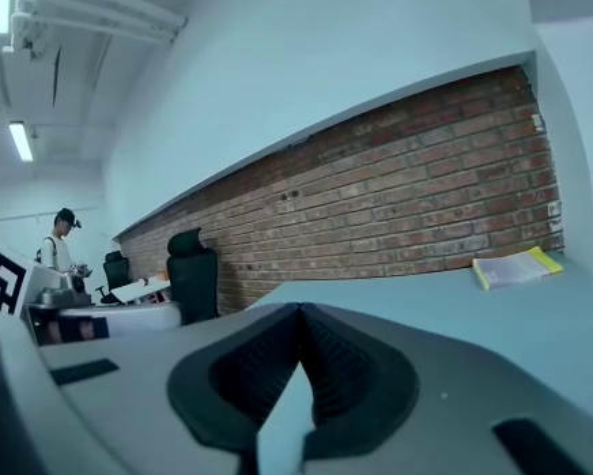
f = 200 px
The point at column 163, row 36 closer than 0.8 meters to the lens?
no
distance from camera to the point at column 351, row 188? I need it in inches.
32.2 inches
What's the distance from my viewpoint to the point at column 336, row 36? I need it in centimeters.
54.5 centimeters
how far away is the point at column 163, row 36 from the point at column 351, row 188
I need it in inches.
78.5 inches
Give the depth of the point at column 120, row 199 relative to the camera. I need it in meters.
2.448 meters
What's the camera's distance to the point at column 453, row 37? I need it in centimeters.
35.3 centimeters
